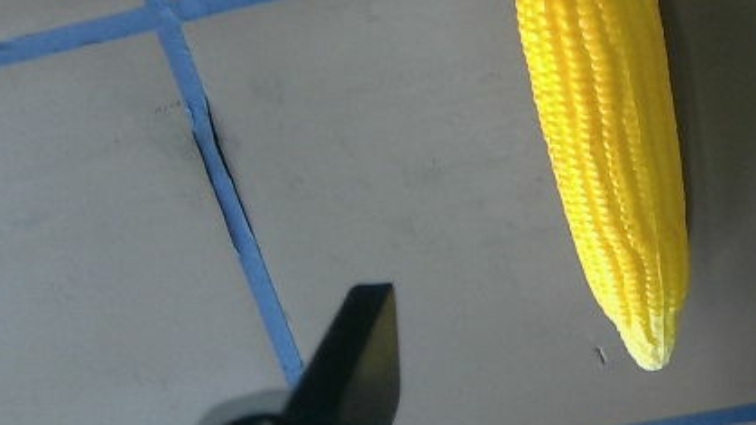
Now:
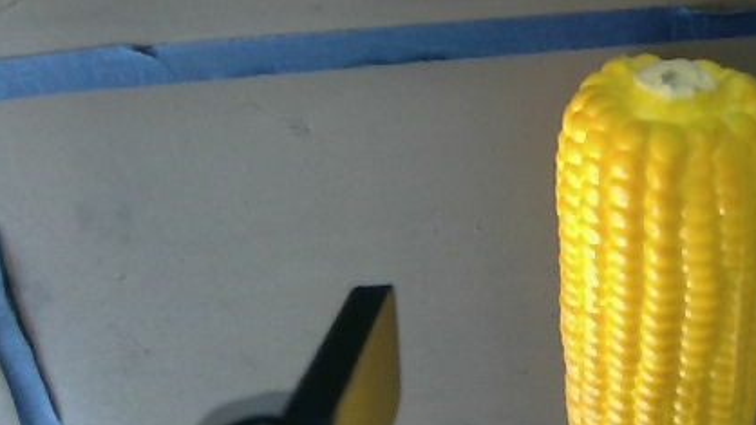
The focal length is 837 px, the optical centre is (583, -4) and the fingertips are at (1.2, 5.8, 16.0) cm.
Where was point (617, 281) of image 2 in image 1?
[551, 62]
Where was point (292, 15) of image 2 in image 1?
out of view
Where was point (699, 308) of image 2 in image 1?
[600, 72]
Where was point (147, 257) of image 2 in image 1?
[293, 114]
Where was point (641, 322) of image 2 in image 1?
[570, 87]
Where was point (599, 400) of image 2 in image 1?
[562, 150]
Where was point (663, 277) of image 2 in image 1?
[575, 53]
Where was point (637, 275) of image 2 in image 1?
[560, 55]
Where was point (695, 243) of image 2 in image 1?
[588, 28]
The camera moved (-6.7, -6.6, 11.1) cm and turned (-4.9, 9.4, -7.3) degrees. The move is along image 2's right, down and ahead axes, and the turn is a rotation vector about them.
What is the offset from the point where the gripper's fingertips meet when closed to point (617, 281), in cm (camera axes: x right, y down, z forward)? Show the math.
In image 1: (551, 62)
Lens distortion: small
Without the rotation = (551, 62) rotated by (4.9, -9.4, 7.3) degrees = (408, -23)
Parallax in y = -23 - 281 = -304 px
Pixels from centre = -23 - (-4) = -19 px
Depth = (focal length × move down - pixels from centre × move ahead) / parallax = (837 × (-6.6) - (-19) × 11.1) / (-304) = (-5524.2 - (-210.9)) / (-304) = -5313.3 / (-304) = 17.5 cm
Right of the camera = (x - centre x) × depth / focal length = (617 - 583) × 17.5 / 837 = 0.7 cm
Down from the camera = (y - centre y) × depth / focal length = (281 - (-4)) × 17.5 / 837 = 6.0 cm
Offset = (right, down, depth) - fingertips = (0.7, 6.0, 17.5) - (1.2, 5.8, 16.0) = (-0.5, 0.2, 1.5) cm
Would closing now pinch that exact spot? maybe
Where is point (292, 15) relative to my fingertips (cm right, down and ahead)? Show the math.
In image 1: out of view, so can't triangulate
Depth ≈ 19.4 cm
Right of the camera = (x - centre x) × depth / focal length = (292 - 583) × 19.4 / 837 = -6.7 cm
Down from the camera = (y - centre y) × depth / focal length = (15 - (-4)) × 19.4 / 837 = 0.4 cm
Offset = (right, down, depth) - fingertips = (-6.7, 0.4, 19.4) - (1.2, 5.8, 16.0) = (-7.9, -5.4, 3.4) cm
Would closing now pinch that exact spot? no
